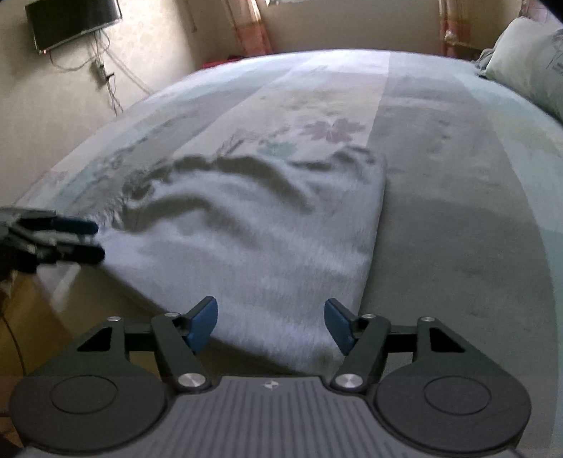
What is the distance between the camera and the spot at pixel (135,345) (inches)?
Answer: ~2.9 inches.
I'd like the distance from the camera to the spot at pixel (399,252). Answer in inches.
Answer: ~8.6 inches.
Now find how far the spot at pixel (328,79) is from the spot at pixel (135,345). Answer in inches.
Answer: ~30.2 inches.
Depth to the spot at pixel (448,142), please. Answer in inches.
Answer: ~13.2 inches.
